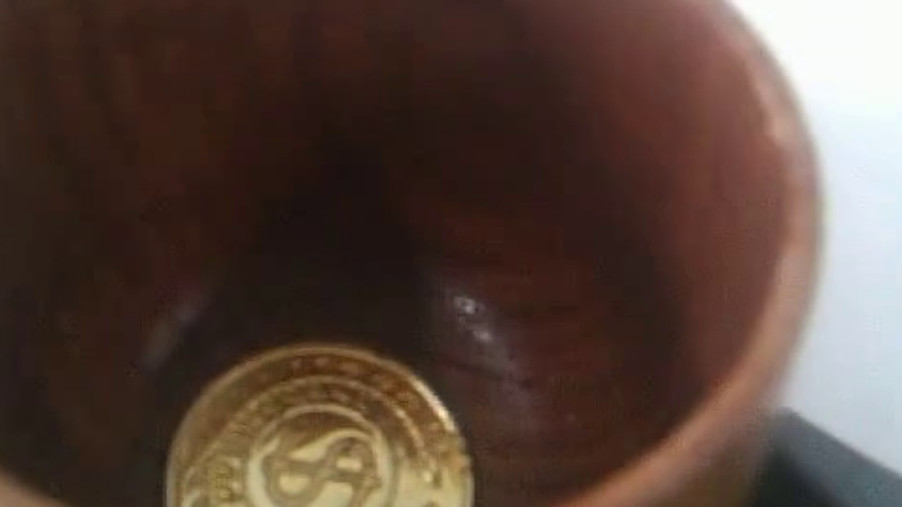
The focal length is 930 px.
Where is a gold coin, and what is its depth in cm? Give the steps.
Pixel: (318, 458)
Edge pixels: (171, 455), (466, 455)
Span in the image = 466 - 171 = 295 px
Physical span ≈ 3.6 cm
Distance = focal length * physical span / span in the image = 930 * 3.6 / 295 = 11.3 cm
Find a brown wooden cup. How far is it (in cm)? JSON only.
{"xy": [416, 114], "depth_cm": 11.1}
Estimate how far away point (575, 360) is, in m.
0.110
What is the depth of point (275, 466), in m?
0.113
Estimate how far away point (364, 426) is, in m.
0.116
